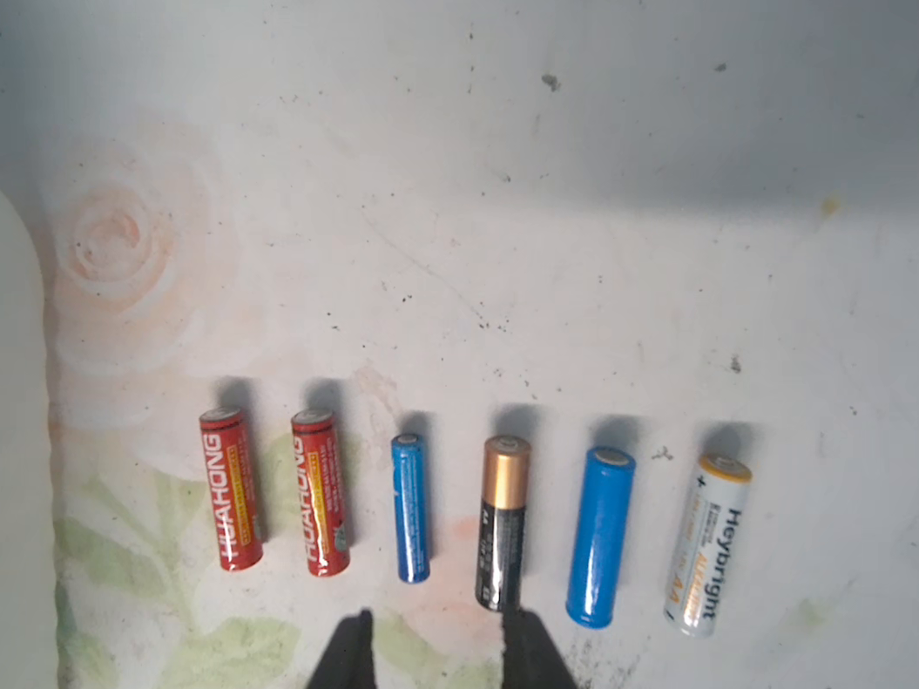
Projected onto the approach axis, the distance from the fingertips to the white battery at pixel (720,485) comes to 2.4 inches.
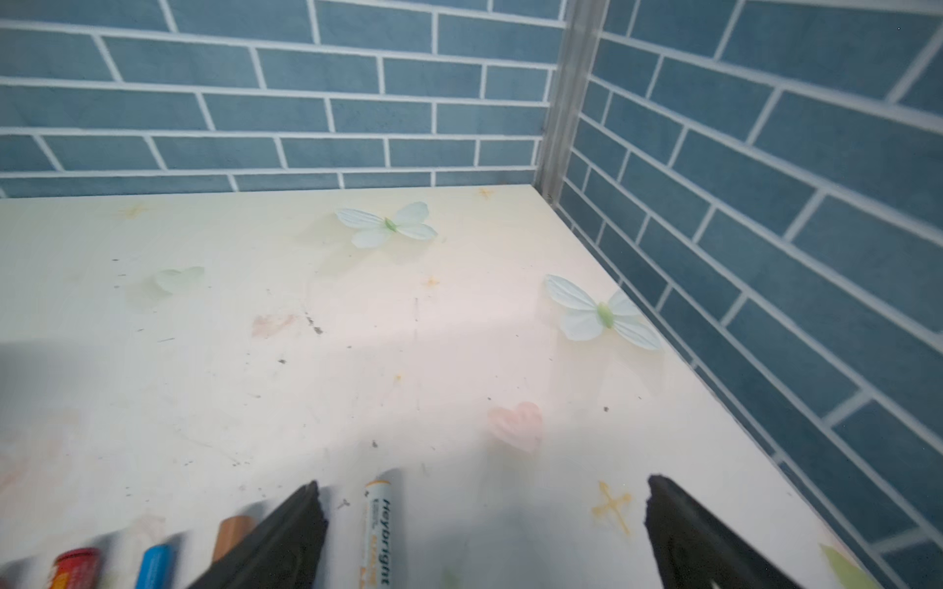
Projected onto the approach axis, the distance from the fingertips to the red battery at pixel (83,567) comes to 0.5 inches.
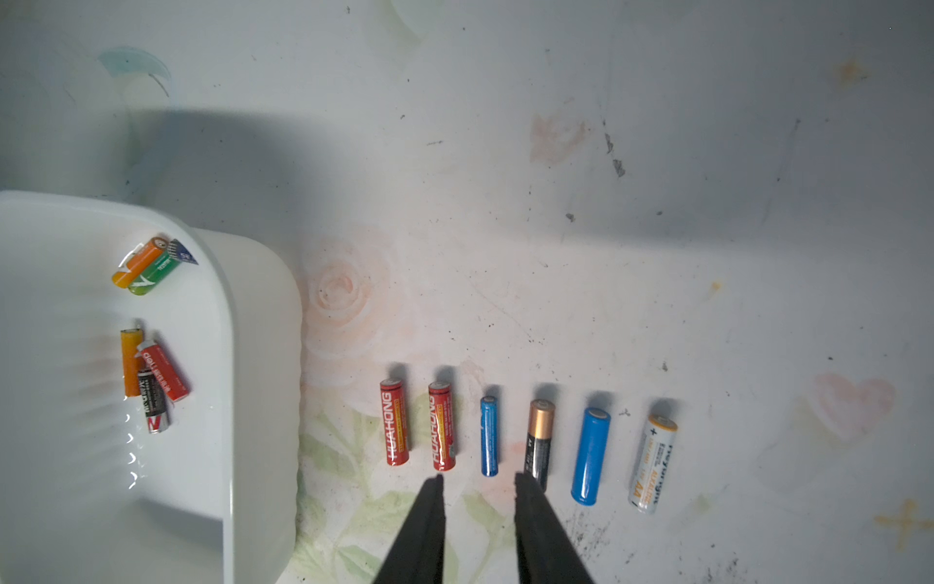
Projected onto the approach axis, the distance from the fingertips to the white battery at pixel (659,430) comes to 2.4 inches.
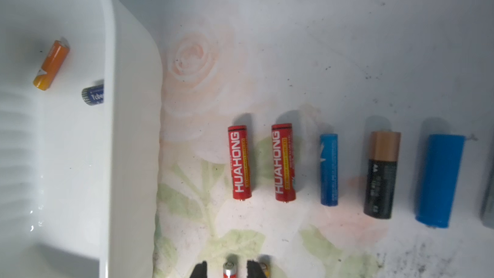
Projected onto the approach axis, the distance from the fingertips to the orange battery at pixel (58,52) comes to 5.0 inches.
